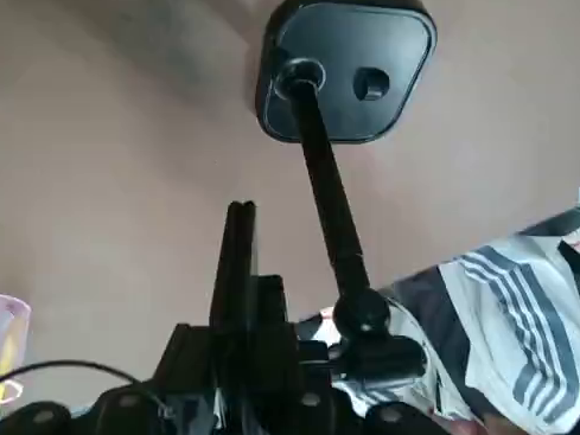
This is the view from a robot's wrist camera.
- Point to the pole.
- (332, 198)
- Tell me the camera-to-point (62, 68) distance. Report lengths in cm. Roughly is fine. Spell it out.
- thirty centimetres
